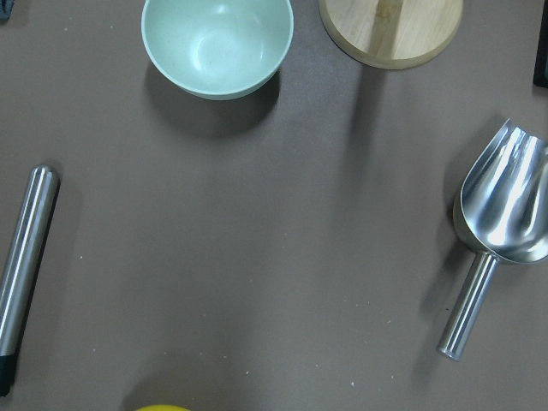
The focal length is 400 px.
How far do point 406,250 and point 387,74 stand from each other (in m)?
0.180

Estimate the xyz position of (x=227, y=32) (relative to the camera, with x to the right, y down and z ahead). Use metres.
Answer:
(-0.048, -0.173, 0.400)

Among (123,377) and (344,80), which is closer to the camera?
(123,377)

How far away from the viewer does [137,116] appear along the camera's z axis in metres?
0.394

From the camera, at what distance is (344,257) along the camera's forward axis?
0.379 meters

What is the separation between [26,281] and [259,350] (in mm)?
220

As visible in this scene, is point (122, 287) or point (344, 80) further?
point (344, 80)

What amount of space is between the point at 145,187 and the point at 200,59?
5.44 inches

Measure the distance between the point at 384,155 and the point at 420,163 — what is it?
0.037 meters

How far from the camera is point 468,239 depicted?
1.139 feet

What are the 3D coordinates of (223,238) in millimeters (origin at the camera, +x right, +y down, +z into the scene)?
(-50, 33, 379)

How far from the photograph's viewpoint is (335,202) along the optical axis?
0.386m

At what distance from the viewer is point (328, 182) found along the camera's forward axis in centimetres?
38.9

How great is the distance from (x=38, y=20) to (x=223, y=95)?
0.750 feet

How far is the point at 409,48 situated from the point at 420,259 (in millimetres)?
211

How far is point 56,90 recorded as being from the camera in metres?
0.396

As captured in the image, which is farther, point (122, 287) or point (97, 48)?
point (97, 48)

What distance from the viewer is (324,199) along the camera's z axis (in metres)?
0.386

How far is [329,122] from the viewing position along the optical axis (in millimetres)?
398

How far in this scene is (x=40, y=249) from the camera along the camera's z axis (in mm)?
374

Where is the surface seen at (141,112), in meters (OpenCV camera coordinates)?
(-0.133, -0.091, 0.395)
